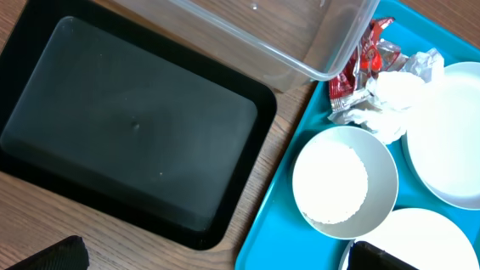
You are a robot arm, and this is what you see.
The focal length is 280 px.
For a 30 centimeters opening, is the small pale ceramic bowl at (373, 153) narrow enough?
yes

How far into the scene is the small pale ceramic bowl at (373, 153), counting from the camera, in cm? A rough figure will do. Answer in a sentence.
The small pale ceramic bowl at (373, 153) lies at roughly 31 centimeters from the camera.

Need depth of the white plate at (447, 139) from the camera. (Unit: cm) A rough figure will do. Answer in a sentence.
From the lens, the white plate at (447, 139) is about 36 centimeters away.

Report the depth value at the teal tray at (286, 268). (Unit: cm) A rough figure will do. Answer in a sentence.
From the viewpoint of this photo, the teal tray at (286, 268) is 33 centimeters away.

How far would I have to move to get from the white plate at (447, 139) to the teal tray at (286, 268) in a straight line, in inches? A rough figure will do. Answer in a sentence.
Between the white plate at (447, 139) and the teal tray at (286, 268), the distance is 11 inches.

